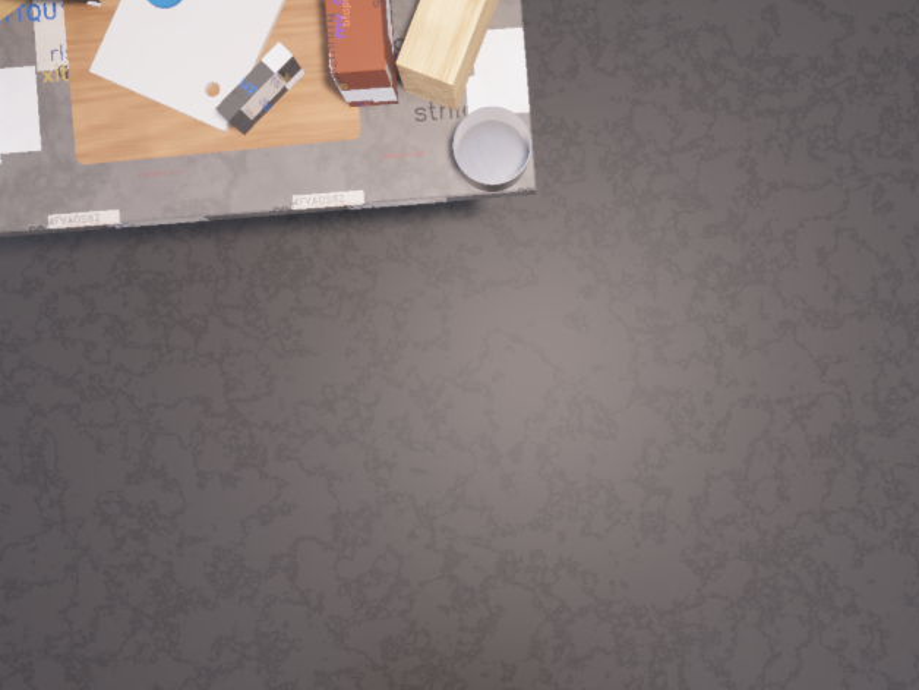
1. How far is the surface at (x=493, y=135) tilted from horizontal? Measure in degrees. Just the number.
0
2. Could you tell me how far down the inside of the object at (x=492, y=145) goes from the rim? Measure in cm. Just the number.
4
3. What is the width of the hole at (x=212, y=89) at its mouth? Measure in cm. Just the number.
2
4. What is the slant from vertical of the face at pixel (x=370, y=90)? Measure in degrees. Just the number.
0
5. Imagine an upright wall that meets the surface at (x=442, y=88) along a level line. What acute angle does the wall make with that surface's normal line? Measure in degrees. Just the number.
89
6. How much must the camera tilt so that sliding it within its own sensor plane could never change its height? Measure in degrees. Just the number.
2
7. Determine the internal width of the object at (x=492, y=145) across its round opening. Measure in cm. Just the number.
8
